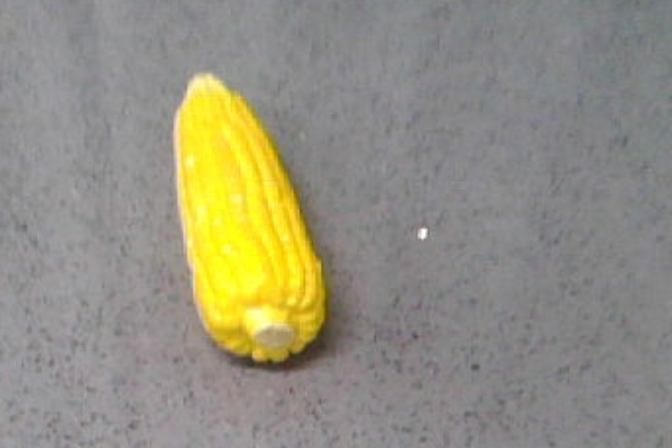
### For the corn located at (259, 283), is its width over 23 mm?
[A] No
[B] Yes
B

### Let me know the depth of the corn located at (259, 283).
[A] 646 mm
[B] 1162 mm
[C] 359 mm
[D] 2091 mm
C

